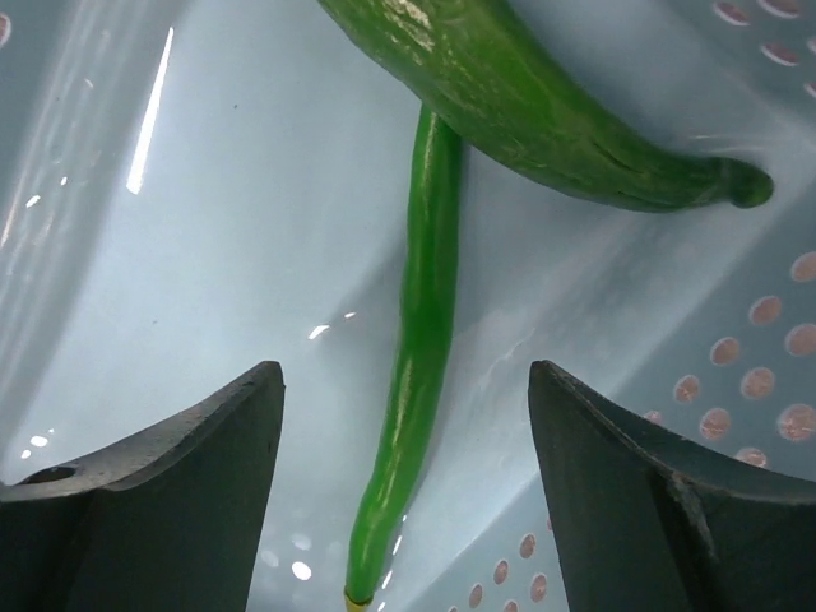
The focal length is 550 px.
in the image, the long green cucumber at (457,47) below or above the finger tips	above
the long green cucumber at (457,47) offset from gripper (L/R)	right: 11 millimetres
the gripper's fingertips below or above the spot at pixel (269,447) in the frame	above
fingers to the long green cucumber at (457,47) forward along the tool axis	32 millimetres
